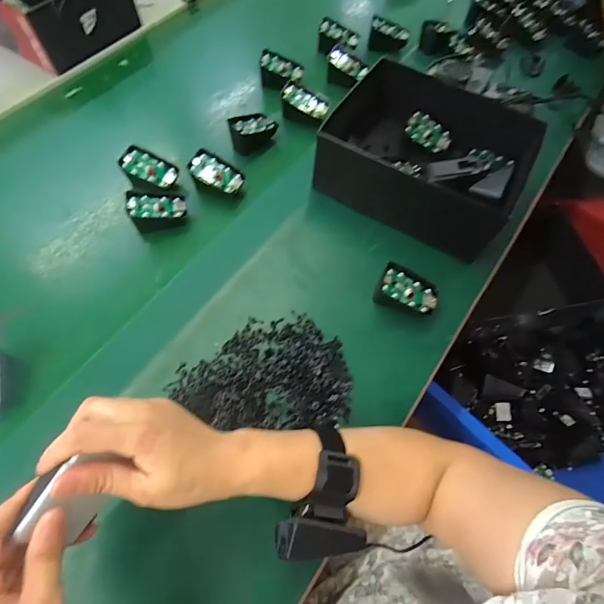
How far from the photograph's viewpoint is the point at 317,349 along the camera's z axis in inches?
16.44

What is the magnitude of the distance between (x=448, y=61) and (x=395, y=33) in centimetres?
13.3

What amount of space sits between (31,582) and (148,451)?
0.306 ft

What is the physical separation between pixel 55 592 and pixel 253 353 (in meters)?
0.240

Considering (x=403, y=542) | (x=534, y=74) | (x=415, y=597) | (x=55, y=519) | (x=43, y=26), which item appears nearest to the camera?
(x=55, y=519)

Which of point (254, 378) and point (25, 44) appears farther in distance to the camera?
point (25, 44)

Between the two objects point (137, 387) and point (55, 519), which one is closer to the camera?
point (55, 519)

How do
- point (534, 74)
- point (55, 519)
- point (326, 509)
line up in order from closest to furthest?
1. point (55, 519)
2. point (326, 509)
3. point (534, 74)

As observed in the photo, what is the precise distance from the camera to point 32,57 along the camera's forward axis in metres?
0.583

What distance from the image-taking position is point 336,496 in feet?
1.018

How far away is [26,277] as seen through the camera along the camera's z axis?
1.834 feet

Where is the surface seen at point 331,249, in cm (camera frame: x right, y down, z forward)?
(3.6, -6.5, 49.1)

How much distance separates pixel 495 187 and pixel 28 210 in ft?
2.036

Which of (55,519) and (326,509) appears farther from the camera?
(326,509)

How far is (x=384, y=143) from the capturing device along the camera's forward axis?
1.782 ft

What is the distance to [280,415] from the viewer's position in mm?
387

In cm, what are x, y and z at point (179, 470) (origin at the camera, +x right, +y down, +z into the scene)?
(-8.3, 11.4, 25.9)

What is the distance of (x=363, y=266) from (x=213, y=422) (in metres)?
0.256

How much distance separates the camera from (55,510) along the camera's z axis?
242 mm

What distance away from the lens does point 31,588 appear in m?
0.224

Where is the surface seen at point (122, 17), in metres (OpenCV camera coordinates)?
(-0.287, -0.453, 0.623)

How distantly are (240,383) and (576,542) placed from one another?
286 millimetres

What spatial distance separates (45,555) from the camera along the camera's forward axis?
0.769ft
